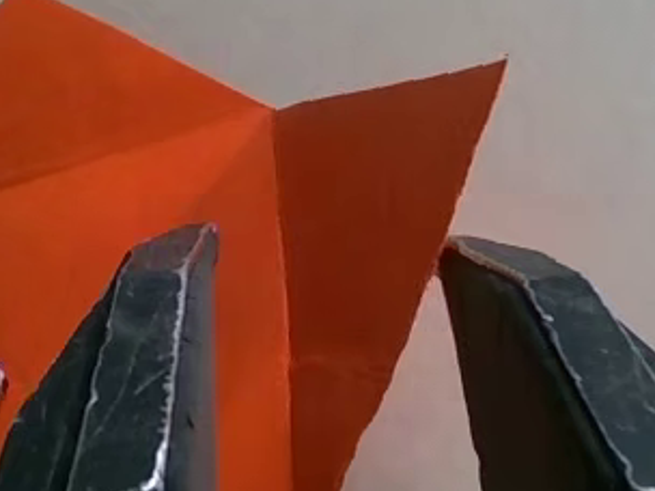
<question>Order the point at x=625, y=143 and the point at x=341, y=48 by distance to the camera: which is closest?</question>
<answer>The point at x=625, y=143.</answer>
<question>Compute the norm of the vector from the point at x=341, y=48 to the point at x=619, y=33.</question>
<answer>About 2.0 inches.</answer>
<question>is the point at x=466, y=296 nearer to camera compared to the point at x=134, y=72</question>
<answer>Yep.</answer>
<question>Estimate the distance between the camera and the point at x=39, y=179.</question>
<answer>About 6.8 inches.</answer>
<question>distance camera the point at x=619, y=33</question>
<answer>About 6.0 inches.</answer>
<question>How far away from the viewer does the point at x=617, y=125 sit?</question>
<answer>About 5.6 inches.</answer>
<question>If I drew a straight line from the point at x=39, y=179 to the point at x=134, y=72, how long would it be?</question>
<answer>About 1.2 inches.</answer>
